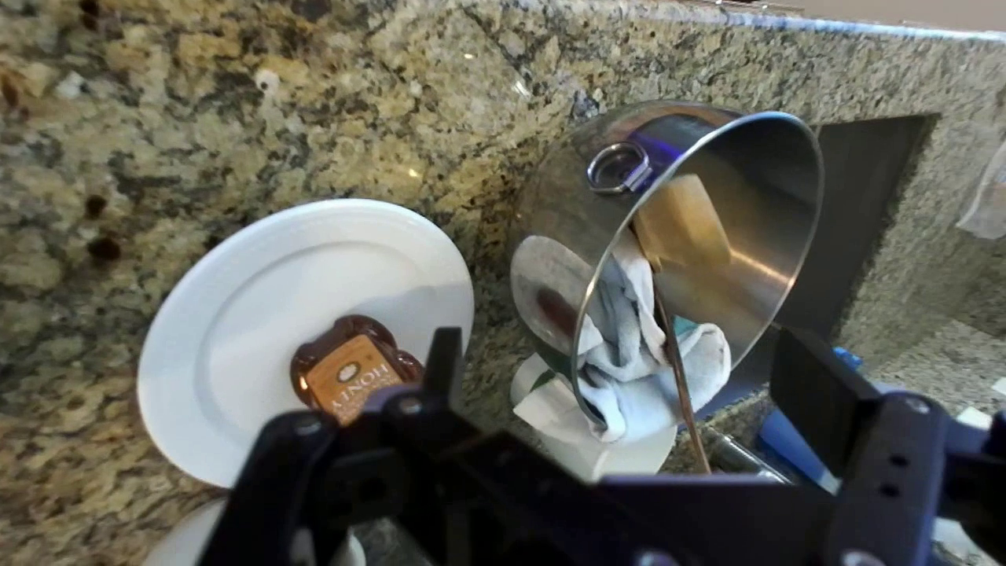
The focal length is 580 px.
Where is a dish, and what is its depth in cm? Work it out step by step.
Pixel: (347, 256)
Endpoints: (141, 414), (444, 233)
Span in the image = √((444 − 141)² + (414 − 233)²) = 353 px
Actual span ≈ 18.1 cm
Depth = focal length × actual span ÷ span in the image = 580 × 18.1 ÷ 353 = 29.7 cm
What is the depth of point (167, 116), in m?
0.245
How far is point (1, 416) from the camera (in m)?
0.257
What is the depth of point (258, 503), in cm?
8.8
